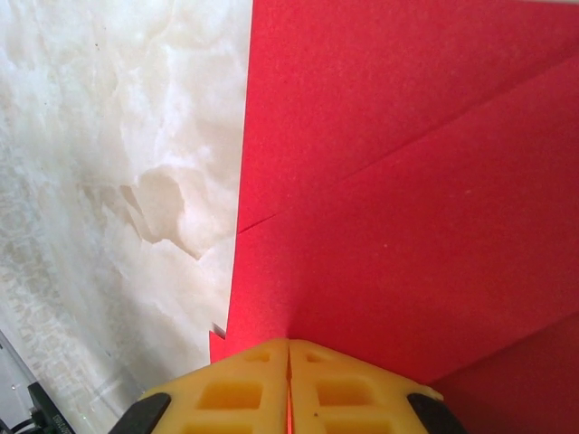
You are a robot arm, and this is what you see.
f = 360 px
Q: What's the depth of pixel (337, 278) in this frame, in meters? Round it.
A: About 0.08 m.
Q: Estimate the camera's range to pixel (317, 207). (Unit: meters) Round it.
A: About 0.07 m.
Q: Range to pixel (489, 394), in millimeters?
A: About 63 mm.
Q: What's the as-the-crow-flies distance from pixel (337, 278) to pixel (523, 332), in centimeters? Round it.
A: About 3 cm.
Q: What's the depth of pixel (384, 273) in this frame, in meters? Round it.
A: About 0.07 m.
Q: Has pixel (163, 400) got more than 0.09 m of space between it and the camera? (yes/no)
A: No.
